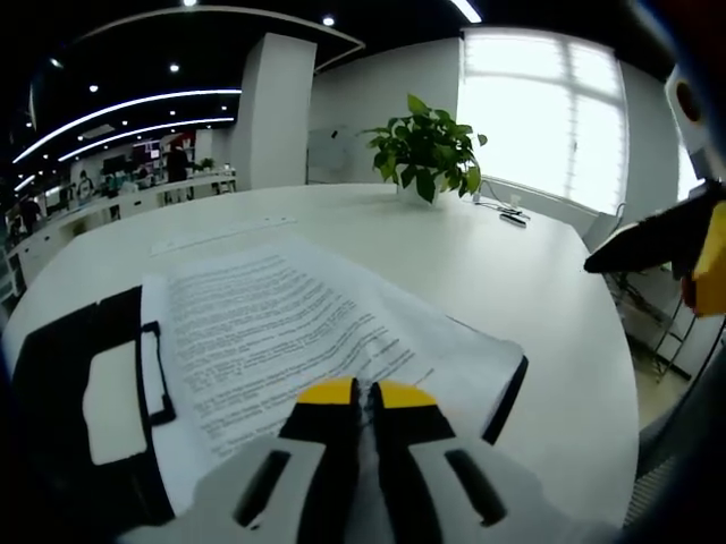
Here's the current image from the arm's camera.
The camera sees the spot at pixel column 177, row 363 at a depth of 10.6cm.
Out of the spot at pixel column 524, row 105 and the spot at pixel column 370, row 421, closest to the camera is the spot at pixel column 370, row 421.
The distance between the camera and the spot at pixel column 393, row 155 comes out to 64.9cm.
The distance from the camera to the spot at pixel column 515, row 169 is 173.0cm.
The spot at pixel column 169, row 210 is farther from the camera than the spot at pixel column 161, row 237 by 24.1cm.
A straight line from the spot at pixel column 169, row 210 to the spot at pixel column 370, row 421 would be 85.9cm long.
